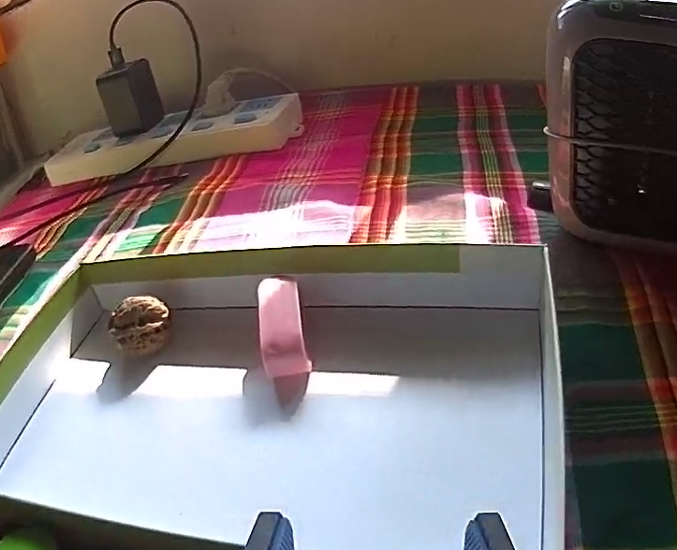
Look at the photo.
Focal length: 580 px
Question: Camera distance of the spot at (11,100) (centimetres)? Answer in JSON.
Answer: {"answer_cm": 60.7}

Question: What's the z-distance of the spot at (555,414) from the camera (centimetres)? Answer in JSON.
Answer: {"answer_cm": 16.7}

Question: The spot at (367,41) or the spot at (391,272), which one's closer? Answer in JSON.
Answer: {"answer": "spot at (391,272)"}

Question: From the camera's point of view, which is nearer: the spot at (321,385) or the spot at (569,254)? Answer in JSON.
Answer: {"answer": "spot at (321,385)"}

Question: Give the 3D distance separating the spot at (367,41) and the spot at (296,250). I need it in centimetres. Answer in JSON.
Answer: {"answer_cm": 36.0}

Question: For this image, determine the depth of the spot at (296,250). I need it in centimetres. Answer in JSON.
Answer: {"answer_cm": 26.2}

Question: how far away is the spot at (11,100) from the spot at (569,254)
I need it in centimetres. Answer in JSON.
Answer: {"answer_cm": 64.7}

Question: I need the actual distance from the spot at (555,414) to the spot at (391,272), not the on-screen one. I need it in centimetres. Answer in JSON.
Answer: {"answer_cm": 10.9}

